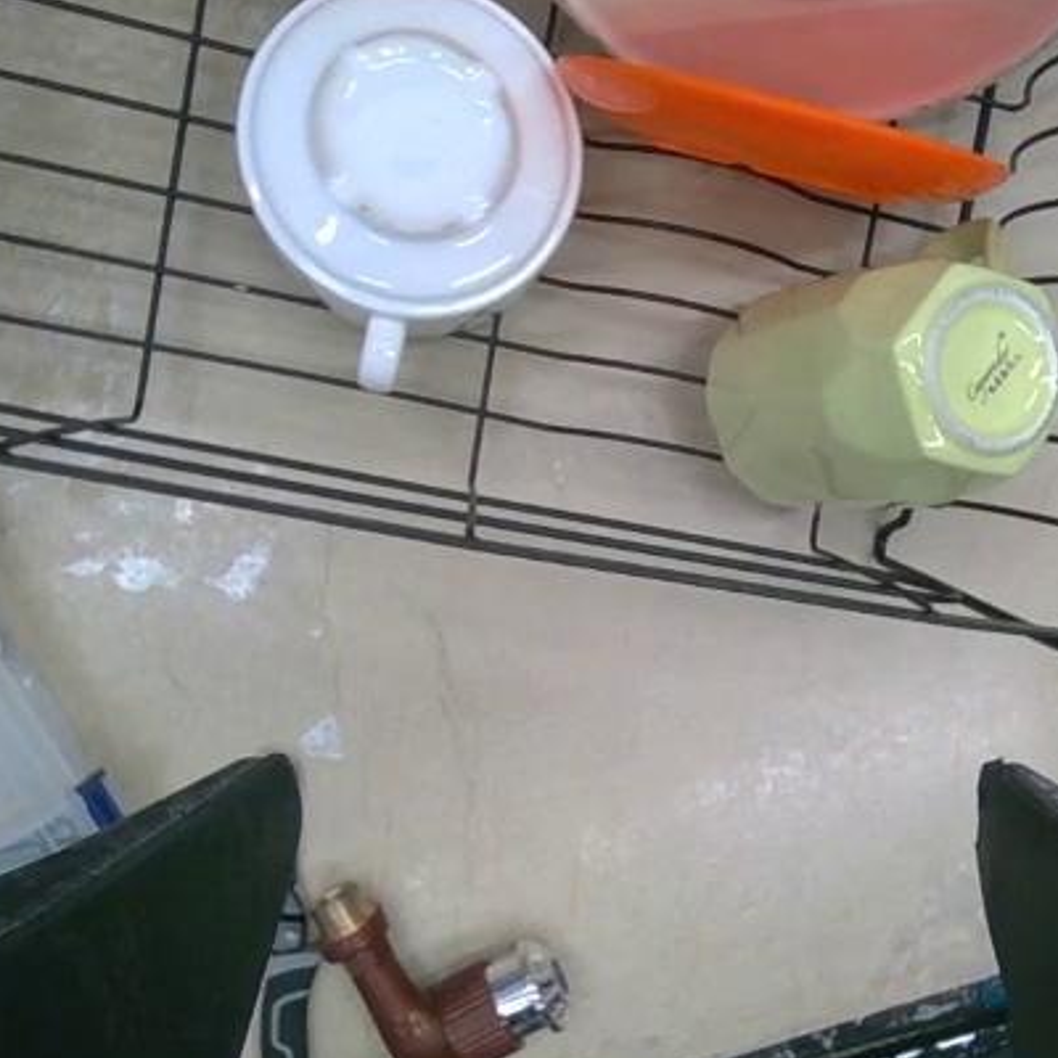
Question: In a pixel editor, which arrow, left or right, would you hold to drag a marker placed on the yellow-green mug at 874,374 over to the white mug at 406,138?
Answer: Left.

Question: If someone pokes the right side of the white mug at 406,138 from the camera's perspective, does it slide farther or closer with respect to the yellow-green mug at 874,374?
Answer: Farther.

